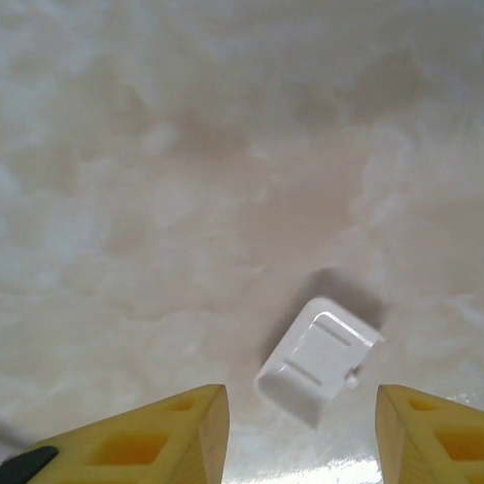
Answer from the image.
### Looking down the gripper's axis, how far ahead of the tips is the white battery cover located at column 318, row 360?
About 0.080 meters

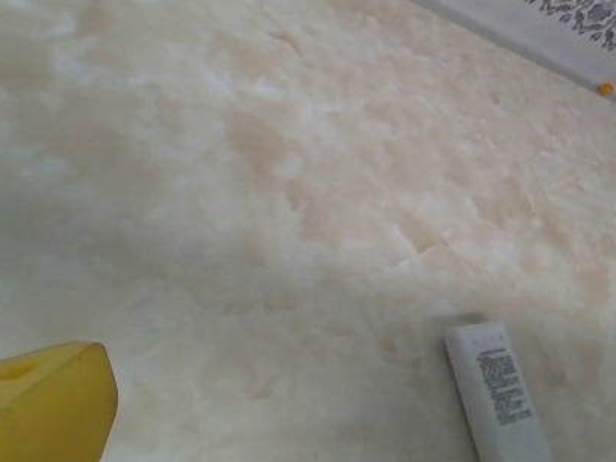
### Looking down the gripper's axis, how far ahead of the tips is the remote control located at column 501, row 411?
About 0.180 meters

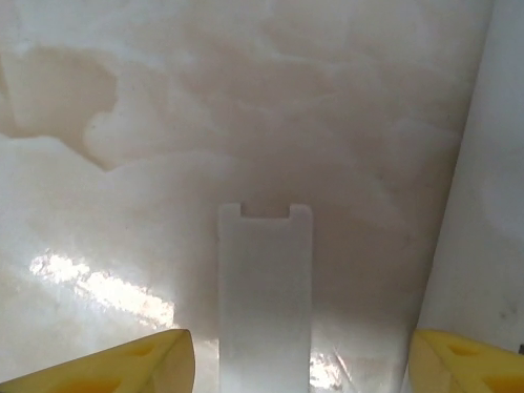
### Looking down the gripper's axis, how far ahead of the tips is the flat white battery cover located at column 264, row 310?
About 0.019 meters

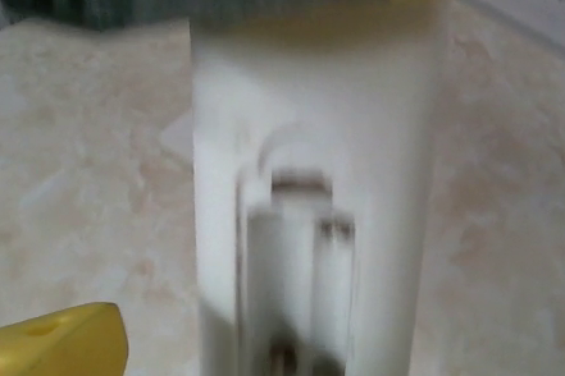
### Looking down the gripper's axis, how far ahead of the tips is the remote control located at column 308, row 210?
About 0.011 meters

